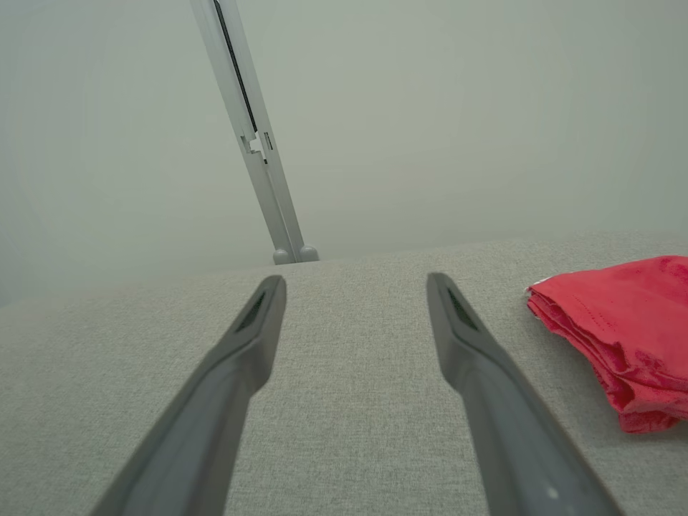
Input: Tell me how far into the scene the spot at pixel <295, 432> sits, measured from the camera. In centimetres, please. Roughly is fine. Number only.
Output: 25
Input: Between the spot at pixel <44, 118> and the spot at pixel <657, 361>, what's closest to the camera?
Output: spot at pixel <657, 361>
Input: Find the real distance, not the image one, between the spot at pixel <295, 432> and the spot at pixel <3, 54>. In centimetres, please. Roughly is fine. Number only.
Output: 97
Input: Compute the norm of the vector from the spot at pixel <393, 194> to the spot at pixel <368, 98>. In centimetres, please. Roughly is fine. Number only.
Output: 20
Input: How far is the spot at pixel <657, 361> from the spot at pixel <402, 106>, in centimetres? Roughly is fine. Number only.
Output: 59
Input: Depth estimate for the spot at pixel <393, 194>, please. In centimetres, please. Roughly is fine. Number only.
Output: 75
